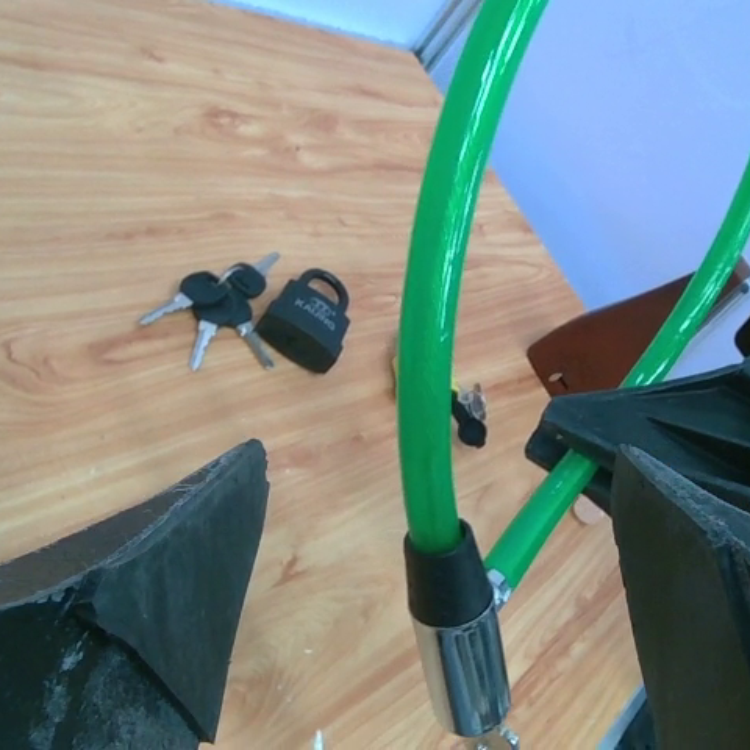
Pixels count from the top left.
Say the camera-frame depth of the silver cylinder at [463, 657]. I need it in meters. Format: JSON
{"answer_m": 0.161}
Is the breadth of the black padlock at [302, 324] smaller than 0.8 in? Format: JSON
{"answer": false}
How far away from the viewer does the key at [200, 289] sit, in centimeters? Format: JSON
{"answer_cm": 42.7}
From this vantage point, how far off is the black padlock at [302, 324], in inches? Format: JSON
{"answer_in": 17.5}
